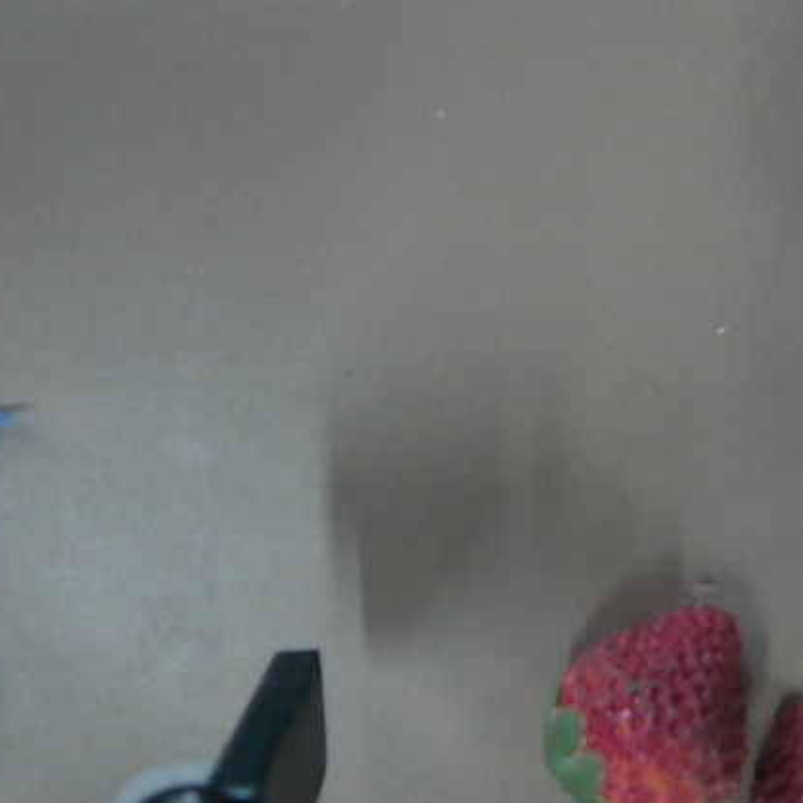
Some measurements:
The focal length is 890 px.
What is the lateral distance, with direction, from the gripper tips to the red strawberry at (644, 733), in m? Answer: right: 0.012
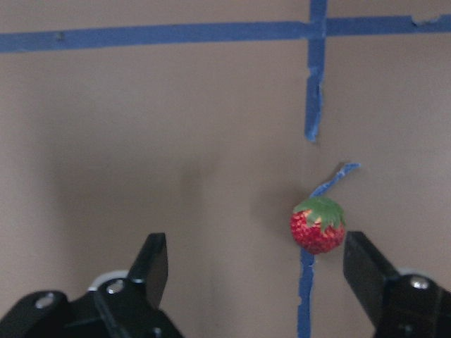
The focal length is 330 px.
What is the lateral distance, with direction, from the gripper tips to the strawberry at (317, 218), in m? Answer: right: 0.037
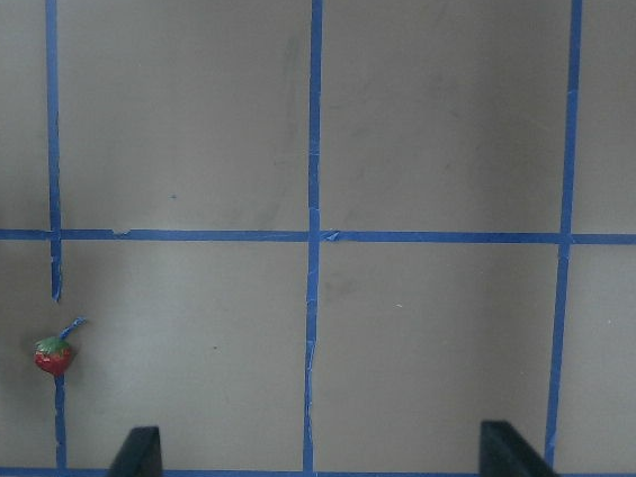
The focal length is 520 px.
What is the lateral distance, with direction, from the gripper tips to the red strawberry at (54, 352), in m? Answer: left: 0.220
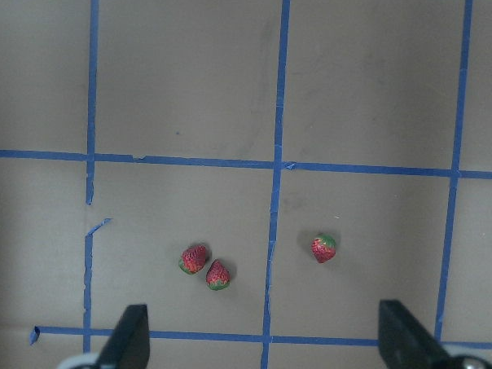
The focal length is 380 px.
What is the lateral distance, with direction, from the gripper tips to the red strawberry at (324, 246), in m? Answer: right: 0.101
